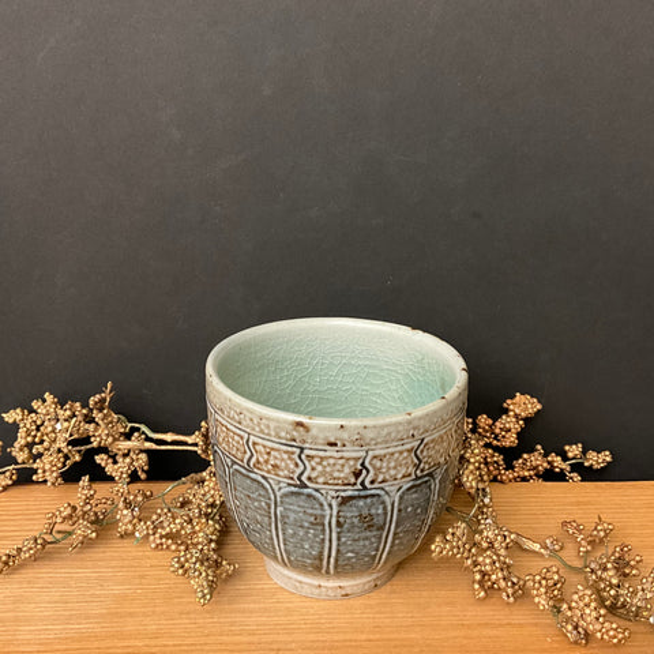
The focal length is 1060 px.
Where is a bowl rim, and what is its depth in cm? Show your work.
Location: (346, 423)
Edges: (207, 374), (466, 382)
Size in pixels = sqrt((466 - 207)^2 + (382 - 374)^2) = 259 px
Actual size ≈ 9.9 cm
Distance = focal length * actual size / size in pixels = 1060 * 9.9 / 259 = 40.5 cm
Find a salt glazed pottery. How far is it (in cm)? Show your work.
Location: (334, 446)
Edges: (334, 596), (337, 318)
Size in pixels = sqrt((337 - 334)^2 + (596 - 318)^2) = 278 px
Actual size ≈ 10.7 cm
Distance = focal length * actual size / size in pixels = 1060 * 10.7 / 278 = 40.8 cm
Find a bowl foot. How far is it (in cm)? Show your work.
Location: (327, 582)
Edges: (271, 578), (387, 581)
Size in pixels = sqrt((387 - 271)^2 + (581 - 578)^2) = 116 px
Actual size ≈ 4.7 cm
Distance = focal length * actual size / size in pixels = 1060 * 4.7 / 116 = 42.9 cm
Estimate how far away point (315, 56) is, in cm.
47.0
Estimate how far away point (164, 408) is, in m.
0.522
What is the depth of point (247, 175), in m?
0.485
